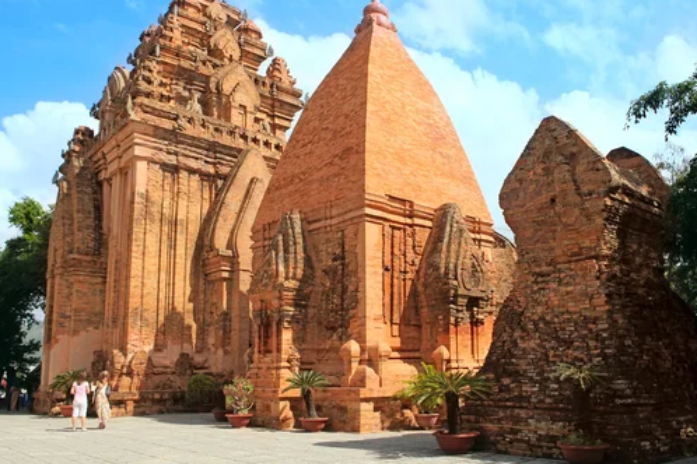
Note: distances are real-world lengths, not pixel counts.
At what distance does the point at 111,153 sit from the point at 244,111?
562 cm

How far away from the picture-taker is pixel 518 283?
34.9 ft

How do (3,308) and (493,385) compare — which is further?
(3,308)

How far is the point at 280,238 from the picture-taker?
15.9 metres

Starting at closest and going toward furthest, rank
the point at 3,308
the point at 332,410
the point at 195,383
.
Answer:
1. the point at 332,410
2. the point at 195,383
3. the point at 3,308

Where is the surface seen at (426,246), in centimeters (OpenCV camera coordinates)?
(181, 34, 1589)

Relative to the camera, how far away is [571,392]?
357 inches

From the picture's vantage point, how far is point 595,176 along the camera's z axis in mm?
9759

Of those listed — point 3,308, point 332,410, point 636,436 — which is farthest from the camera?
point 3,308

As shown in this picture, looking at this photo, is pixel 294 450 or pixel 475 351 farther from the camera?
pixel 475 351

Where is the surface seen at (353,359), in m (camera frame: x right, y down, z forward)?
(0.10, 2.59, 14.00)

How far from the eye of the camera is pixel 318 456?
10.3 meters

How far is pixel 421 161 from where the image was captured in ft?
54.8

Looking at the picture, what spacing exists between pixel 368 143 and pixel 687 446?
29.6ft

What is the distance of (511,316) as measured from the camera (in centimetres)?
1063

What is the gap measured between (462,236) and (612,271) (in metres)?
6.12

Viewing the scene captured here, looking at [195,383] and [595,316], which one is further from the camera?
[195,383]

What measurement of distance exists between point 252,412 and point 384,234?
4956 mm

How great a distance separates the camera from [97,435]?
1481 centimetres

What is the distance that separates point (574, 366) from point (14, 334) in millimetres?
30177

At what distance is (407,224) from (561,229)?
19.4 feet

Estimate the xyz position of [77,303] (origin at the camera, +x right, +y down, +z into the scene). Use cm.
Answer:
(-905, 240, 2343)

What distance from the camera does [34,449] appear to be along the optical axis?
12.6 metres
